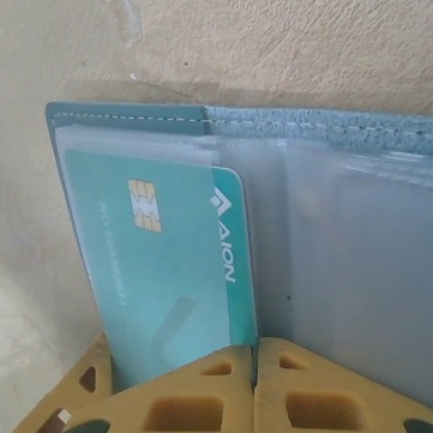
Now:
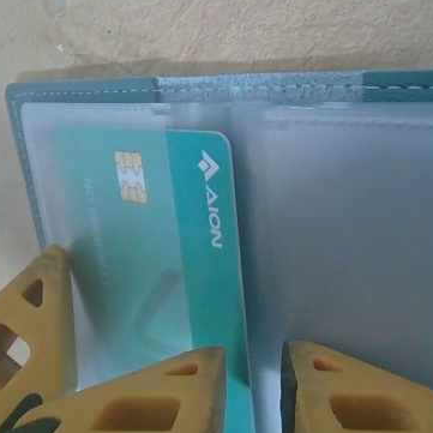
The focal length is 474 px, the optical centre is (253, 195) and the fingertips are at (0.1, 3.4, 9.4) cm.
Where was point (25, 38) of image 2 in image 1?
[97, 63]
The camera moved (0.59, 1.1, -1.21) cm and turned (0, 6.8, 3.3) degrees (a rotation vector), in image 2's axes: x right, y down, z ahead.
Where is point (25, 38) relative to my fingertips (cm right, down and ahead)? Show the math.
Match in image 1: (97, 63)
Lens distortion: small
Corrected for the turn = (97, 63) rotated by (0, -6.8, -3.3) degrees = (24, 68)
Parallax in y = 68 - 38 = 30 px
Pixels from centre = 68 - 195 = -127 px
Depth = (focal length * move down - pixels from centre * move ahead) / parallax = (474 * 1.1 - (-127) * (-1.21)) / 30 = (521.4 - 153.67) / 30 = 367.73 / 30 = 12.3 cm
Right of the camera = (x - centre x) * depth / focal length = (25 - 253) * 12.3 / 474 = -5.9 cm
Down from the camera = (y - centre y) * depth / focal length = (38 - 195) * 12.3 / 474 = -4.1 cm
Offset = (right, down, depth) - fingertips = (-5.9, -4.1, 12.3) - (0.1, 3.4, 9.4) = (-6.0, -7.5, 2.9) cm
Between the fingers? no
